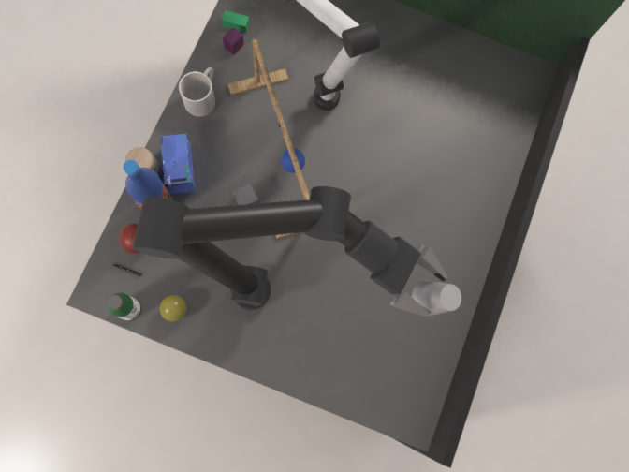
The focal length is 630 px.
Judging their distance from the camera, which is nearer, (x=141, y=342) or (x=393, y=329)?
(x=393, y=329)

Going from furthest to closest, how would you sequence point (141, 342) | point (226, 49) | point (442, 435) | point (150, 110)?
point (150, 110), point (141, 342), point (226, 49), point (442, 435)

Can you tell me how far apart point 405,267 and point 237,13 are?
94.4 cm

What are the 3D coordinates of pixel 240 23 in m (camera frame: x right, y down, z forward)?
(-0.197, -0.561, 1.674)

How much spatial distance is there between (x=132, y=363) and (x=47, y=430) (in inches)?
12.97

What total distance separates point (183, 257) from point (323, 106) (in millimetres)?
730

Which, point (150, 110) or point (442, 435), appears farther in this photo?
point (150, 110)

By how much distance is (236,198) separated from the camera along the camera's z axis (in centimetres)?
155.0

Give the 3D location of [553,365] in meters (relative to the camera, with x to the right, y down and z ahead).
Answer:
(0.829, 0.449, 2.167)

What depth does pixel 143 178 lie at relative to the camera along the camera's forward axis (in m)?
1.35

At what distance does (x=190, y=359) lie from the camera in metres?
2.11

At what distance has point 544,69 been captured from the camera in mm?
1724

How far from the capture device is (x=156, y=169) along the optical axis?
5.006ft

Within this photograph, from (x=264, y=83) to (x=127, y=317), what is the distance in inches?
27.07

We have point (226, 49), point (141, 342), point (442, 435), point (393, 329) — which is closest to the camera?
point (442, 435)

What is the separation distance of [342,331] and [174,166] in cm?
57.2

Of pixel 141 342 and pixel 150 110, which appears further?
pixel 150 110

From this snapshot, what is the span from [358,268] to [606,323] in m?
1.14

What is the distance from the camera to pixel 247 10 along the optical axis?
171.8 cm

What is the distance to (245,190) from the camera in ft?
5.10

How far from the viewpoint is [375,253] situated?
1114 mm

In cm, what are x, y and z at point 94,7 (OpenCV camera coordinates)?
(-82.6, -85.4, 238.0)

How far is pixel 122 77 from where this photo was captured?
2.32m
